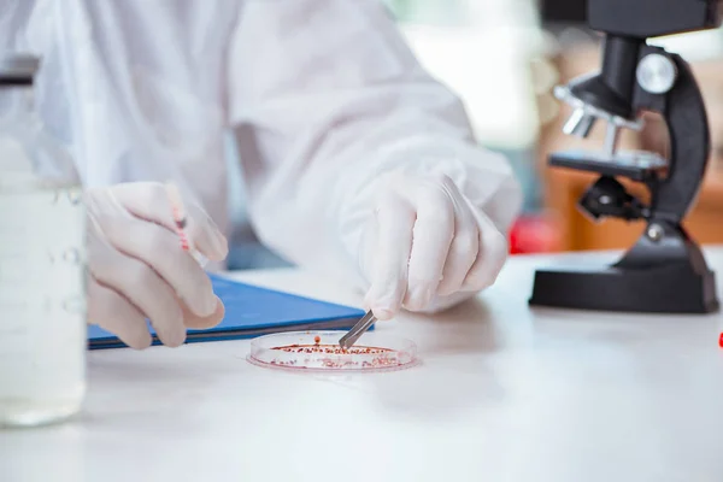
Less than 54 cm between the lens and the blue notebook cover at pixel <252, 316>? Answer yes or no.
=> no
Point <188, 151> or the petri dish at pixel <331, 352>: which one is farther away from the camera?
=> point <188, 151>
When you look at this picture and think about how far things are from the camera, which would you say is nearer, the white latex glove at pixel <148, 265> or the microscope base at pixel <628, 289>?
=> the white latex glove
